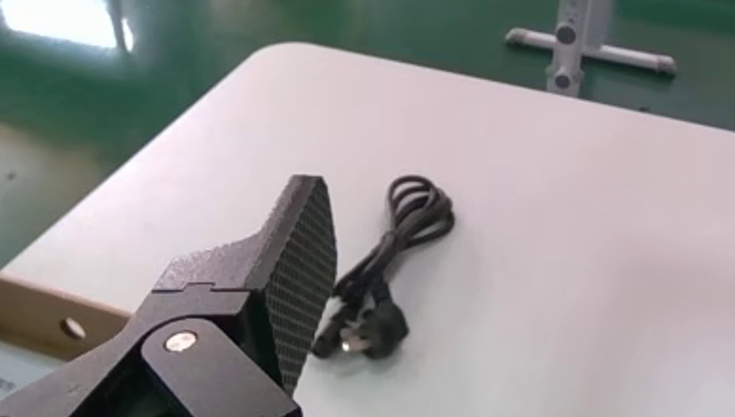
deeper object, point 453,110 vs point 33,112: point 33,112
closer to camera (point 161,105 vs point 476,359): point 476,359
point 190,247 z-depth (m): 0.72
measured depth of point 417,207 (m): 0.73
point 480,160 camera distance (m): 0.80
